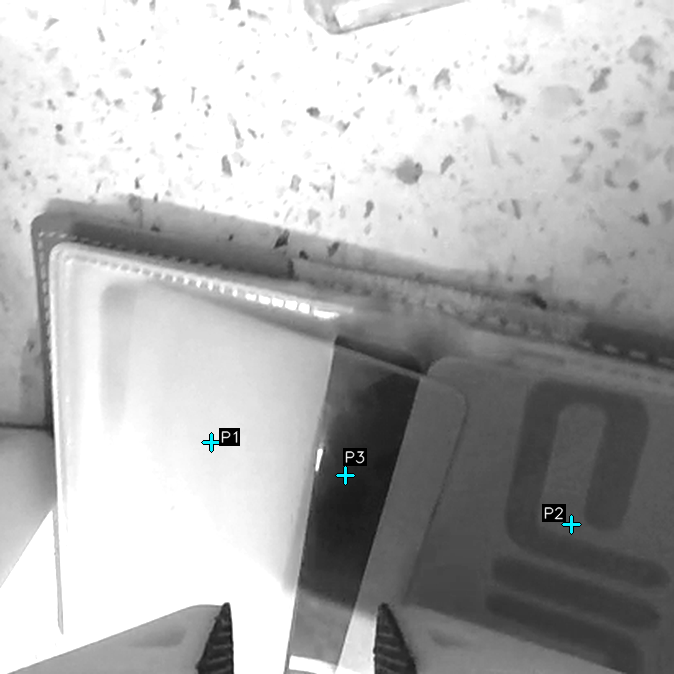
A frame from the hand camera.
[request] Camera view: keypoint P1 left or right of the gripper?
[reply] left
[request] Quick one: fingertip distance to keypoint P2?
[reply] about 4.0 cm
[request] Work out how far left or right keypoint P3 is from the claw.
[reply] 0.6 cm to the right
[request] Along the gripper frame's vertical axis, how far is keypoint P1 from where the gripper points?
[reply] 1.7 cm up
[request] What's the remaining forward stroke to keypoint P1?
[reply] about 2.7 cm
